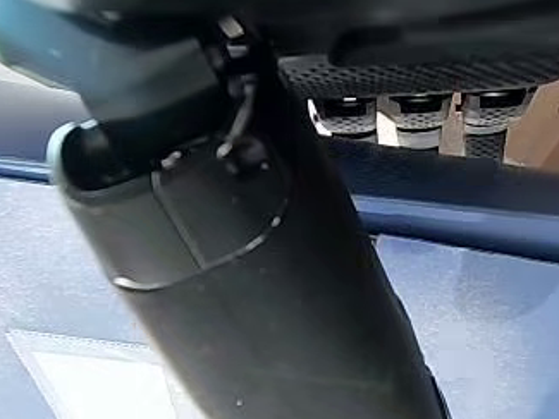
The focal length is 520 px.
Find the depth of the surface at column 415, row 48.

roughly 60 mm

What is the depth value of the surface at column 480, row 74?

roughly 71 mm

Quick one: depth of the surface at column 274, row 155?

roughly 61 mm

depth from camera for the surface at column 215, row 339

roughly 68 mm

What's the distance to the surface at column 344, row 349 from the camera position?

roughly 69 mm

